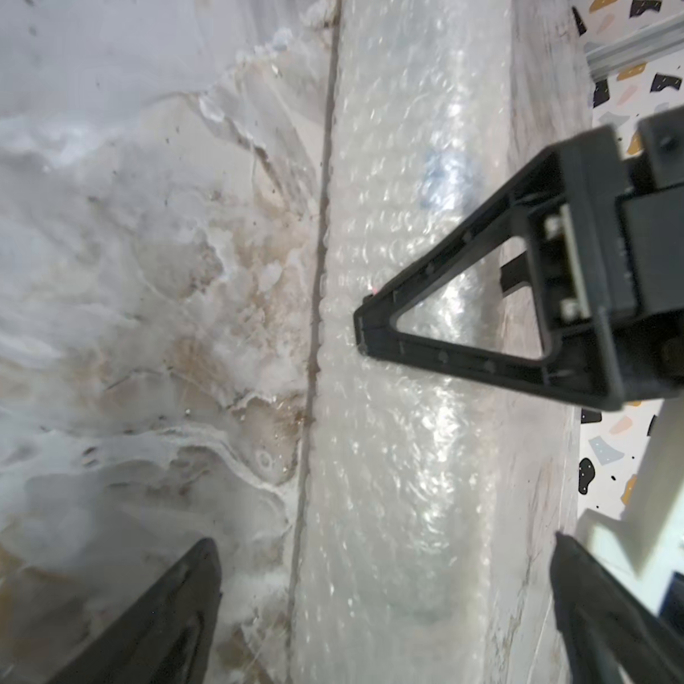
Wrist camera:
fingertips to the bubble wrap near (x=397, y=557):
4 cm
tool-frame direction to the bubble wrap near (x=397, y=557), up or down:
down
